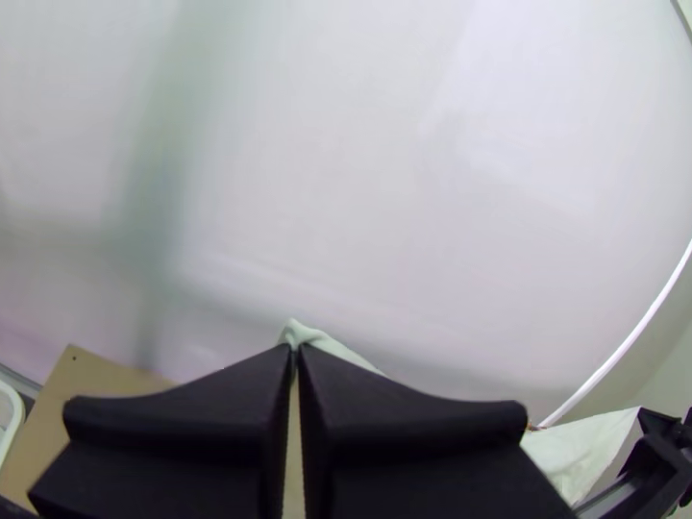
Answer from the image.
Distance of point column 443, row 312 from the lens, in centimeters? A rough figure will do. 57 cm
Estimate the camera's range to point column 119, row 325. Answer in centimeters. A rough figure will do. 47 cm
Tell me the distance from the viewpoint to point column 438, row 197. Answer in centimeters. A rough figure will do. 45 cm
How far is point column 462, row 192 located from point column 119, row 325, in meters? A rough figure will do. 0.60 m
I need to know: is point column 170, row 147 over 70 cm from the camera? No
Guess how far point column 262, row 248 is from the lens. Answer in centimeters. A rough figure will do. 45 cm
